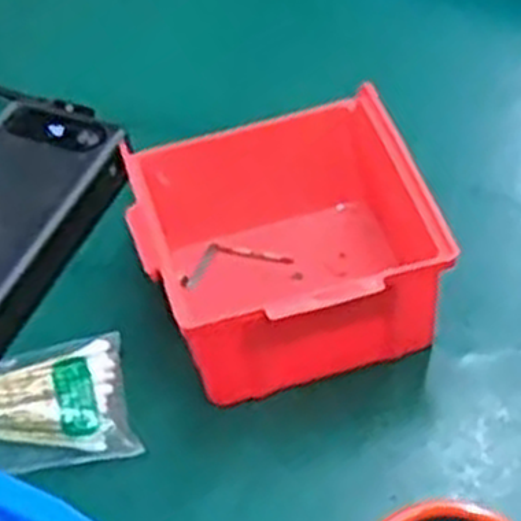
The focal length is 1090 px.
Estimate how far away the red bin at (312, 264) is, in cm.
50.4
